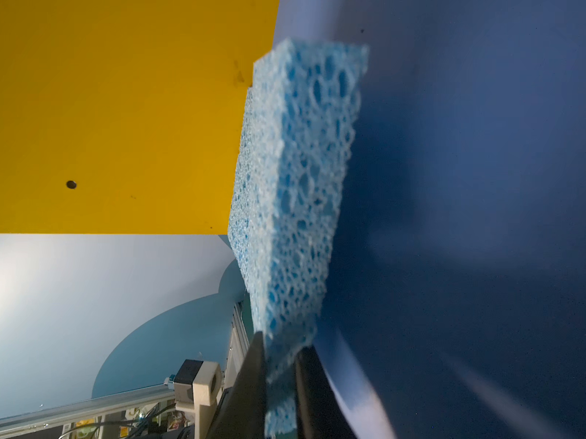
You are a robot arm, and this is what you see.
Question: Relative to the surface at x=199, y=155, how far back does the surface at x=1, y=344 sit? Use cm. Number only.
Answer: 38.6

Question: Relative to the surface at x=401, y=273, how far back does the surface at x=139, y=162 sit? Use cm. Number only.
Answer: 9.2

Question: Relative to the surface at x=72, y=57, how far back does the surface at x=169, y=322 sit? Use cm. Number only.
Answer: 60.6

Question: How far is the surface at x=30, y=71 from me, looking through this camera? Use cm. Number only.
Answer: 13.0

